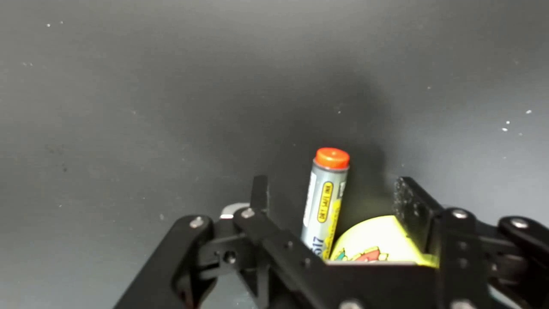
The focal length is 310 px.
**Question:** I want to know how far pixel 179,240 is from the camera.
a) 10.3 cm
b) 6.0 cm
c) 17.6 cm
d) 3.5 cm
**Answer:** a

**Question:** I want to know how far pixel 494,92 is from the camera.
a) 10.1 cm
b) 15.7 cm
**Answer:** b

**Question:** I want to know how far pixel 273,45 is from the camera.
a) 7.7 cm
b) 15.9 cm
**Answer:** b

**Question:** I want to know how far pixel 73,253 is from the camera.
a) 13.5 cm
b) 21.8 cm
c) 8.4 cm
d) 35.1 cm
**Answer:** b

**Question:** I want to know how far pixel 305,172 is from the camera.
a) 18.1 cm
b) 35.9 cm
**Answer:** a

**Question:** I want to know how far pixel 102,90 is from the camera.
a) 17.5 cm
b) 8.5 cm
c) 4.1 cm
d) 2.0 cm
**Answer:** a

